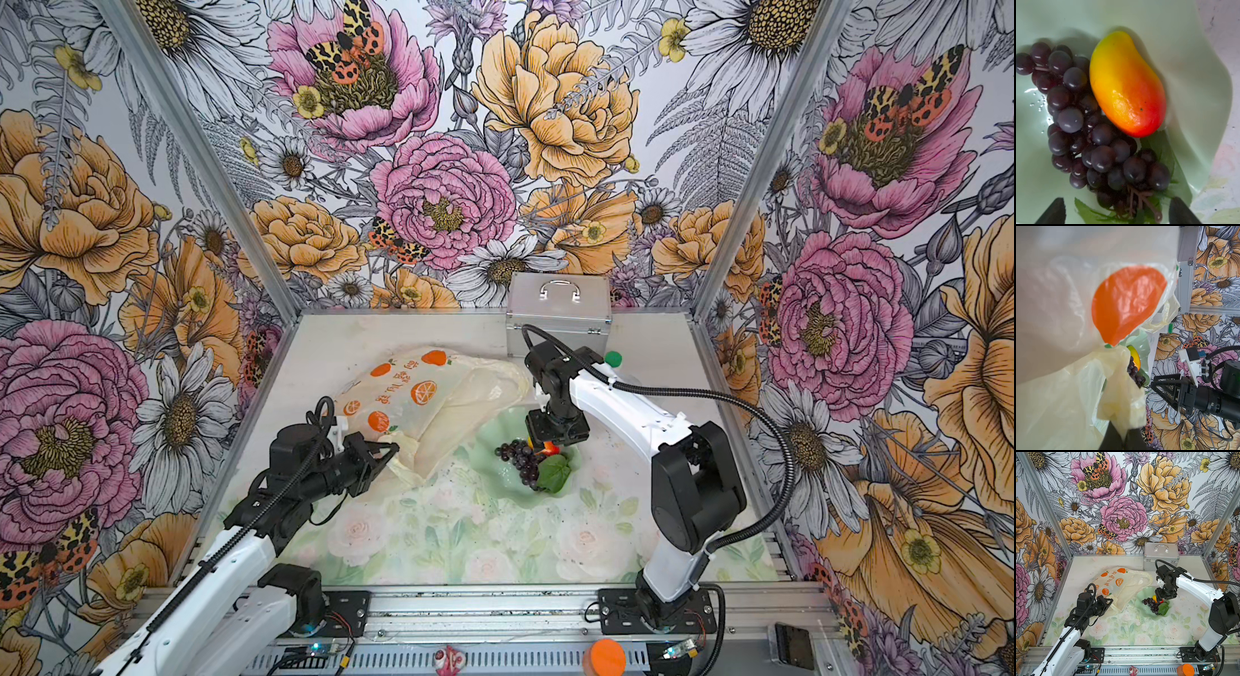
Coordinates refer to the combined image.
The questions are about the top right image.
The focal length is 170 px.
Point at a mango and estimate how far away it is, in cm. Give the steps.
Pixel: (1127, 86)
Endpoints: (1096, 45), (1156, 130)
Size in pixels = sqrt((1156 - 1096)**2 + (130 - 45)**2) = 104 px
Physical size ~ 7.7 cm
Distance = focal length * physical size / size in pixels = 170 * 7.7 / 104 = 12.6 cm
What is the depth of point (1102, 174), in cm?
14.1
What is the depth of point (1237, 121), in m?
0.173
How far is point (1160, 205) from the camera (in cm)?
13.3
